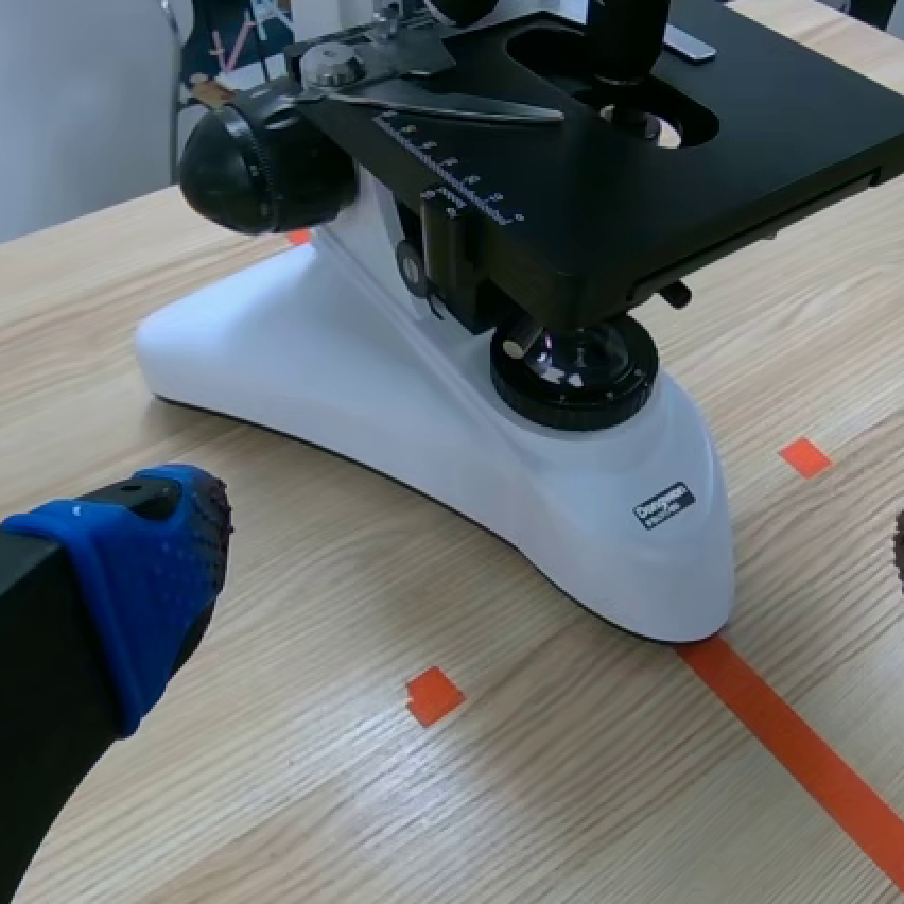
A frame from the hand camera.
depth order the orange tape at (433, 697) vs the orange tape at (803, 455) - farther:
The orange tape at (803, 455)
